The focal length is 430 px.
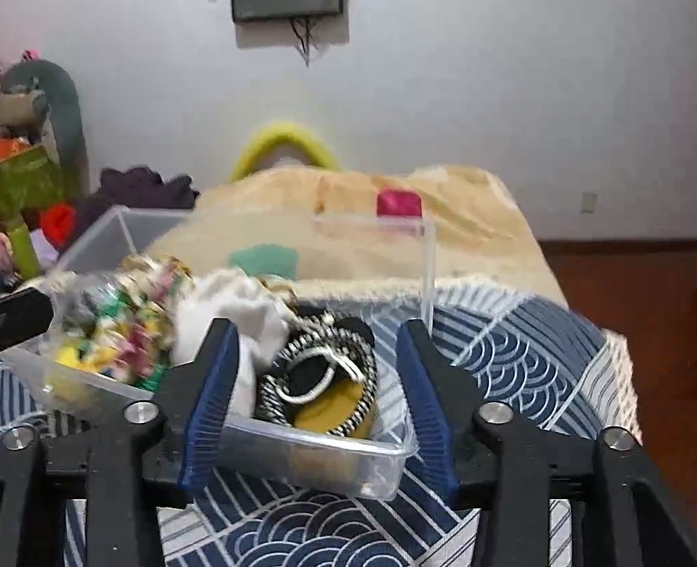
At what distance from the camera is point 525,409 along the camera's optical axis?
228mm

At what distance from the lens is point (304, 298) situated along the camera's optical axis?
329 mm

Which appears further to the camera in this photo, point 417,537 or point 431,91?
point 431,91

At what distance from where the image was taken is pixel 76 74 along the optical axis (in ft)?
4.551

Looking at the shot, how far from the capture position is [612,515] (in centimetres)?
5.5

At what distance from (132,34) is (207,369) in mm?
1752

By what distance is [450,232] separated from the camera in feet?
2.457

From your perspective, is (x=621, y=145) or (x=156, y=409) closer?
(x=156, y=409)

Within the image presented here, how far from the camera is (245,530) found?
0.195 metres

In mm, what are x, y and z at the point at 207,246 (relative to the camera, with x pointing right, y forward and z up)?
(-108, 317, 28)

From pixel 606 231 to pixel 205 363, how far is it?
2.023 m

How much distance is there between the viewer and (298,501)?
0.208 m

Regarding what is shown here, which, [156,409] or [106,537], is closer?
[106,537]

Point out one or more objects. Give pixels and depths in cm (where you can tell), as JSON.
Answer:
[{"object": "black-and-white braided cord", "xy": [326, 358]}, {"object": "floral cloth", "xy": [119, 322], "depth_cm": 22.1}, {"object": "white pouch", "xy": [236, 316]}]

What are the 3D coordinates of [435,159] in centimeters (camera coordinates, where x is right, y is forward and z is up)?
(33.7, 156.8, 46.5)

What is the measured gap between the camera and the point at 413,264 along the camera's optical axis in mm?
294

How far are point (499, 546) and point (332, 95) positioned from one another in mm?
1572

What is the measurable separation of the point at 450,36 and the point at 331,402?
147.8 centimetres
